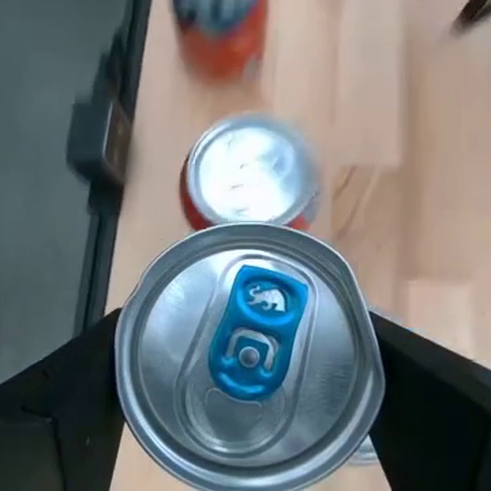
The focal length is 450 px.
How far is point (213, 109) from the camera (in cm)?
32.8
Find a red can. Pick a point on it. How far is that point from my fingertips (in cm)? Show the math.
Where the fingertips would meet: at (247, 324), depth: about 10.9 cm
Red can: at (222, 25), depth: about 27.0 cm
Forward = object depth - fingertip depth = 27.0 - 10.9 = 16.1 cm
Right of the fingertips: about 0.1 cm
Down from the fingertips: about -15.5 cm
Total distance = sqrt(forward^2 + right^2 + down^2) = sqrt(16.1^2 + 0.1^2 + (-15.5)^2) = 22.3 cm
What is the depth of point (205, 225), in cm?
19.1
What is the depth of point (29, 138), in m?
1.202
